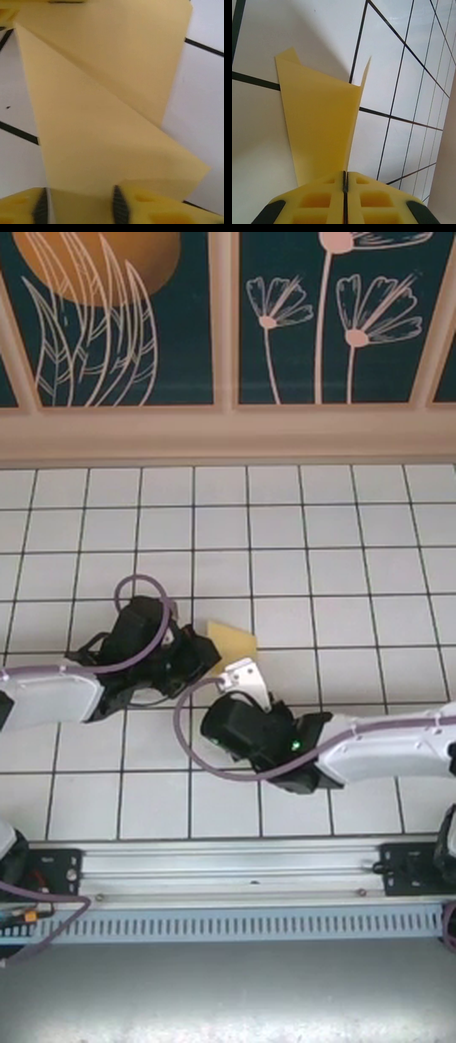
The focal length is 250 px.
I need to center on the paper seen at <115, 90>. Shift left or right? I'm going with right.
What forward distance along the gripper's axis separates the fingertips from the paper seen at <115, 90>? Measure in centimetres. Around 6.4cm to go.
